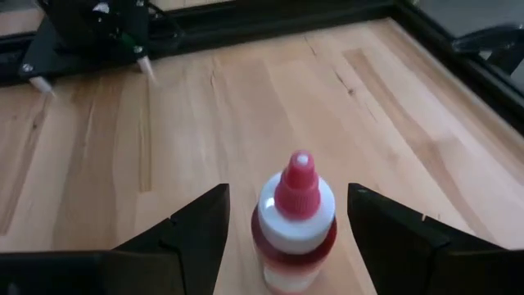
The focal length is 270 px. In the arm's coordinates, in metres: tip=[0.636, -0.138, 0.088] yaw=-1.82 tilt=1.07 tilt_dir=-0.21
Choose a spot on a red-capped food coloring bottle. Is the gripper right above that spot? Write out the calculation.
Red-capped food coloring bottle: pixel (296, 221)
Going straight down, the gripper lands at: (290, 259)
Error right in the picture ≈ 0.000 m
Error up in the picture ≈ -0.019 m (measured in the arm's xy plane; from this camera angle, the point appears above the landing spot)
Picture right, in the arm's axes = (cos(yaw), sin(yaw)) = (cos(-1.82), sin(-1.82)) = (-0.247, -0.969)
Picture up, in the arm's axes = (-sin(yaw), cos(yaw)) = (0.969, -0.247)
Move = error right × picture right + error up × picture up = 0.000 × (-0.247, -0.969) + (-0.019) × (0.969, -0.247) = (-0.018, 0.005) m
New position = tip + move = (0.636, -0.138) + (-0.018, 0.005) = (0.618, -0.133) m
Distance to move = √((-0.018)² + 0.005²) = 0.019 m
Lined up (within 0.02 m)? 0.019 < 0.02, so yes
